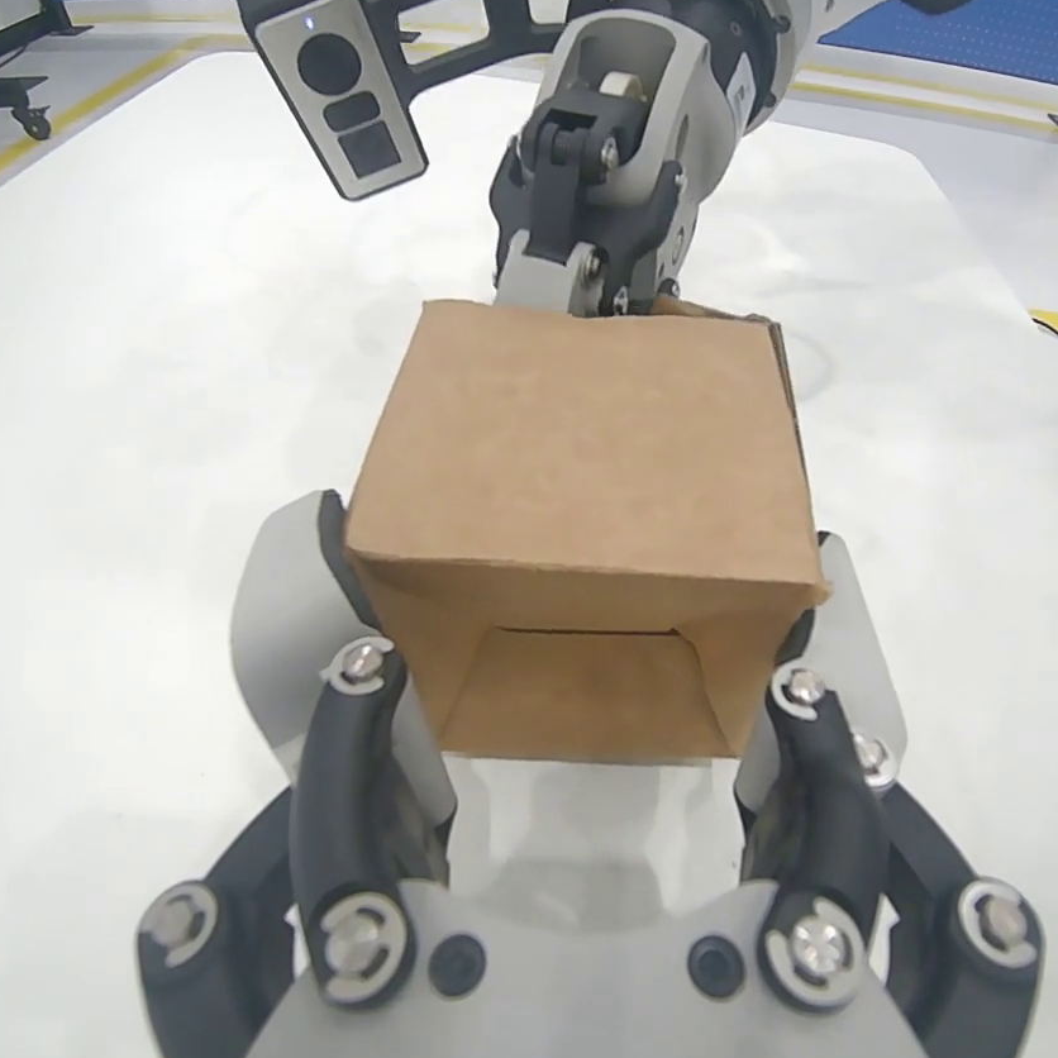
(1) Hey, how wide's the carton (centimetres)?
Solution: 7.5 centimetres
